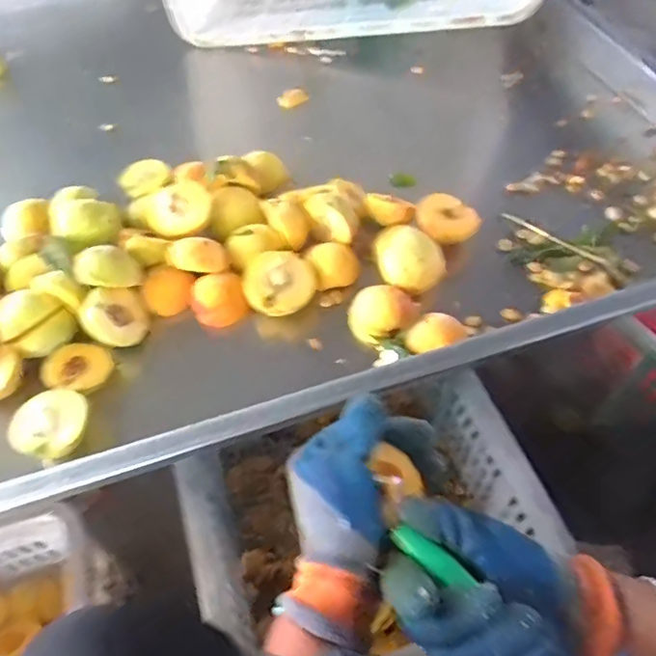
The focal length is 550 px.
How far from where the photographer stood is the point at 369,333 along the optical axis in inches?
20.51

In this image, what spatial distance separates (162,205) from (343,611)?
0.43 m

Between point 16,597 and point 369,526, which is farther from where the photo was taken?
point 16,597

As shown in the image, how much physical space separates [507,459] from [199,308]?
1.206ft

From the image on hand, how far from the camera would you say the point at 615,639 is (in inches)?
12.42

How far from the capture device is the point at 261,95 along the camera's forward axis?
91.1 centimetres

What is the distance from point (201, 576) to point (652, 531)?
0.47m

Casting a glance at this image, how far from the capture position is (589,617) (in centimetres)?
31.6

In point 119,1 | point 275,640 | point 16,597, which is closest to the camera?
point 275,640

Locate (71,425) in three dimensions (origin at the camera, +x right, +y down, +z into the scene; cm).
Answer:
(-21.3, 8.1, 45.7)

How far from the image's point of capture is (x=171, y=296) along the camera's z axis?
546 mm

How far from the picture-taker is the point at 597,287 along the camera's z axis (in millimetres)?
547

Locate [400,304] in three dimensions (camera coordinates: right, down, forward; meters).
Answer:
(0.069, -0.022, 0.520)

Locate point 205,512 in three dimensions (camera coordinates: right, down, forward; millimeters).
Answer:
(-132, 199, 592)

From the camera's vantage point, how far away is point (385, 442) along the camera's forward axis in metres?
0.38

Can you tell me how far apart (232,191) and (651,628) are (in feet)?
1.65

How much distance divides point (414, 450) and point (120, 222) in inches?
15.26

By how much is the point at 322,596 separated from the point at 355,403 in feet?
0.41

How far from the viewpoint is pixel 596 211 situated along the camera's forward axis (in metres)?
0.59

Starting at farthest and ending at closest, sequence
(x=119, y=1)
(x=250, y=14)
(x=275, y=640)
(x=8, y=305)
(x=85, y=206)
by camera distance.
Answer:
1. (x=119, y=1)
2. (x=250, y=14)
3. (x=85, y=206)
4. (x=8, y=305)
5. (x=275, y=640)

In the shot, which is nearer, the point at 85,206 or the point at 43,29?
the point at 85,206

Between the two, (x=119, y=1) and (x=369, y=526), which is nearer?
(x=369, y=526)

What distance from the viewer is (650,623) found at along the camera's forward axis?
31.5 cm
